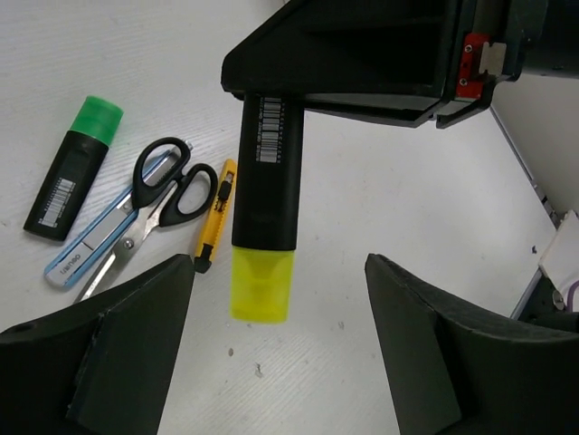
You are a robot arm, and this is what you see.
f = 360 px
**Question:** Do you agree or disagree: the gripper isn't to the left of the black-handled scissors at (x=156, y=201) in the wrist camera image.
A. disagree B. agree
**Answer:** B

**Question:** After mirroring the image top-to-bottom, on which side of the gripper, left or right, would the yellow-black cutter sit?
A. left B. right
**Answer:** A

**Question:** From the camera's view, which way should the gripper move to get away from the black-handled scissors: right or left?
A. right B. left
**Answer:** A

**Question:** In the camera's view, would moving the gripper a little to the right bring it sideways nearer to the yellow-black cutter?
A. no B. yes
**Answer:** A

